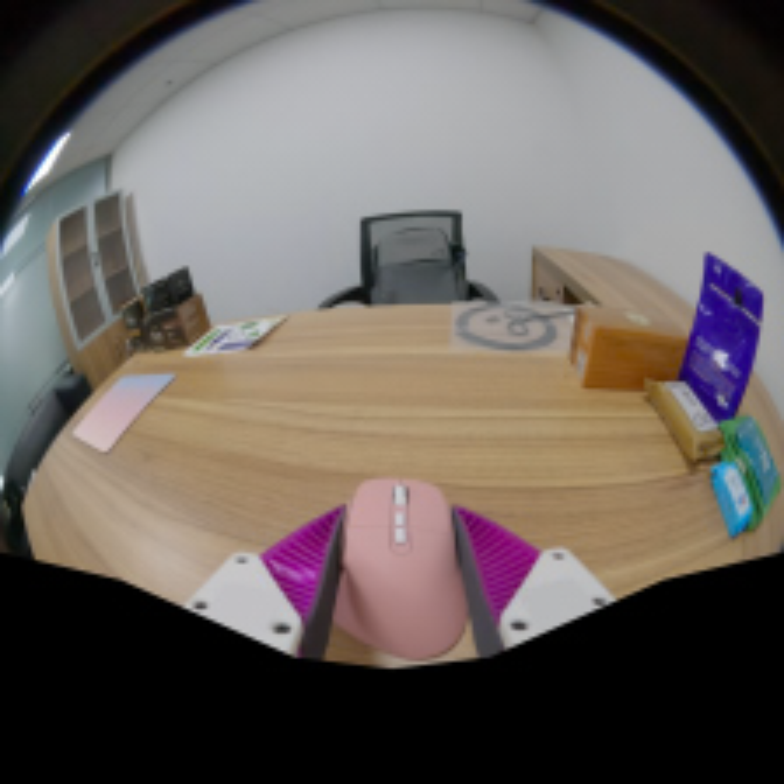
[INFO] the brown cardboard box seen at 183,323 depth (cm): 52.9
